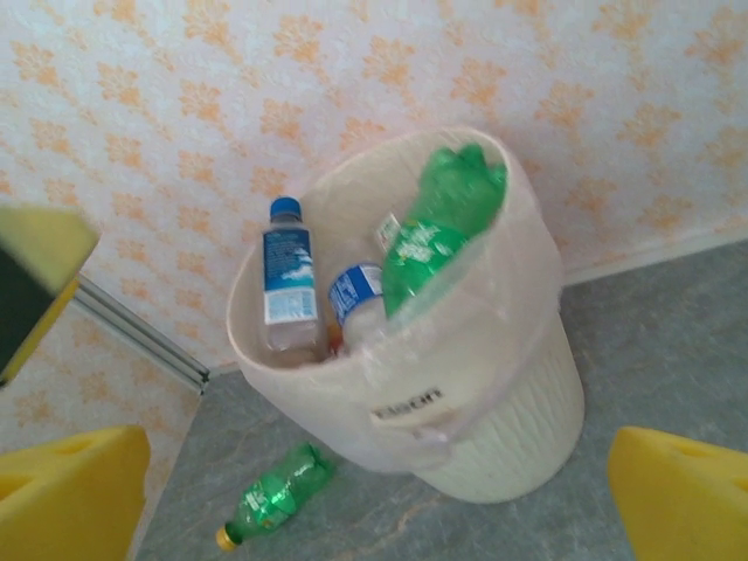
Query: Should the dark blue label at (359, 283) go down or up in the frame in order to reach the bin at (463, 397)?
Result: down
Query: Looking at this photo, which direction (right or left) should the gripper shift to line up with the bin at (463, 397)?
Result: right
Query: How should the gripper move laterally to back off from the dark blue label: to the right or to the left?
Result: right
